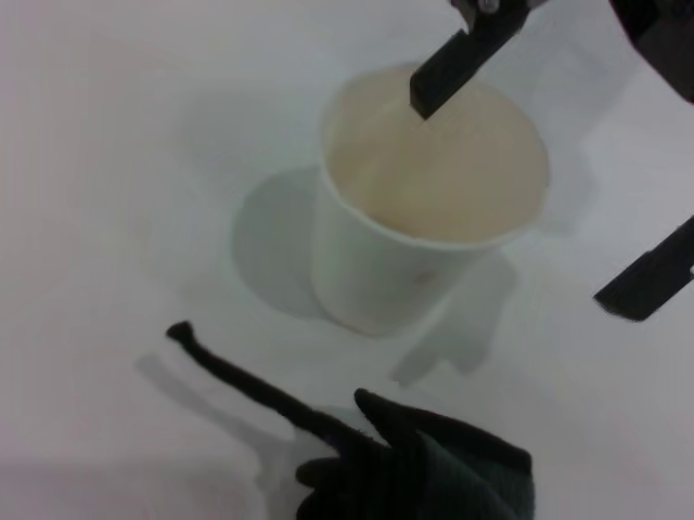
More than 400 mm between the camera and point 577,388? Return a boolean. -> false
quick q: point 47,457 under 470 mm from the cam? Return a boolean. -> true
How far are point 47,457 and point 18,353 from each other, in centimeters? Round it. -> 4
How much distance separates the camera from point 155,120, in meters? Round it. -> 0.28
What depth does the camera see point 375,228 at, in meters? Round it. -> 0.18
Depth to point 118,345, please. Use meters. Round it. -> 0.23
